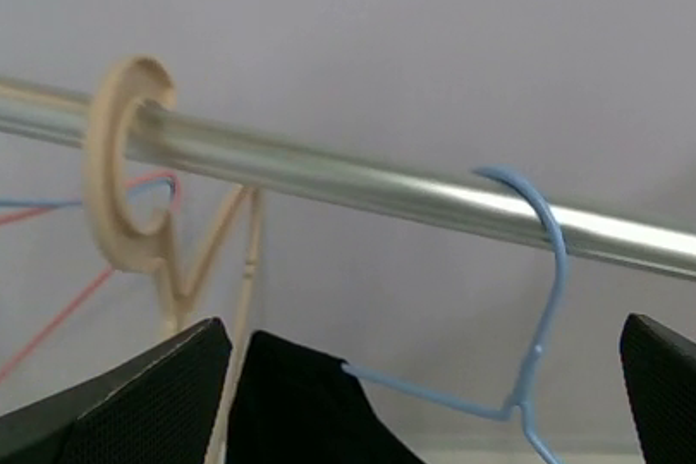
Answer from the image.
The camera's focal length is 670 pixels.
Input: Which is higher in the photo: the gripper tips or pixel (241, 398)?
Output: The gripper tips.
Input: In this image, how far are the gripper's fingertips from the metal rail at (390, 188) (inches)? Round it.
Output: 3 in.
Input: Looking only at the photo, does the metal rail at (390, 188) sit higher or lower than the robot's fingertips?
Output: Higher.
